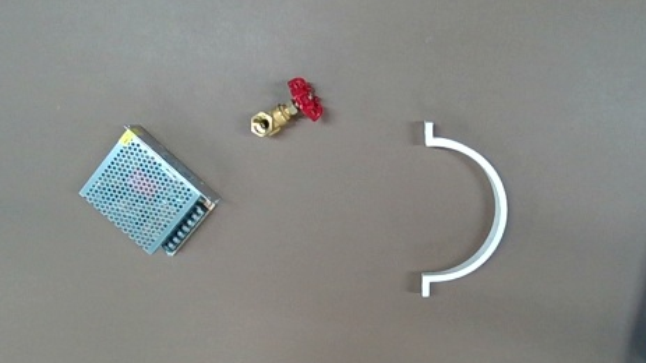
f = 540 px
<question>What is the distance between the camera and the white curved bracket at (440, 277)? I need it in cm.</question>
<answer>61.6cm.</answer>
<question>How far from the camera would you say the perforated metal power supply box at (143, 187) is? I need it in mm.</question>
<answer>618mm.</answer>
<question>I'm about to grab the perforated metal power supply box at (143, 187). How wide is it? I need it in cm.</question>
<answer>12.8cm.</answer>
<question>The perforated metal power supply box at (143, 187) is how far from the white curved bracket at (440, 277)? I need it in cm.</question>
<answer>35.4cm.</answer>
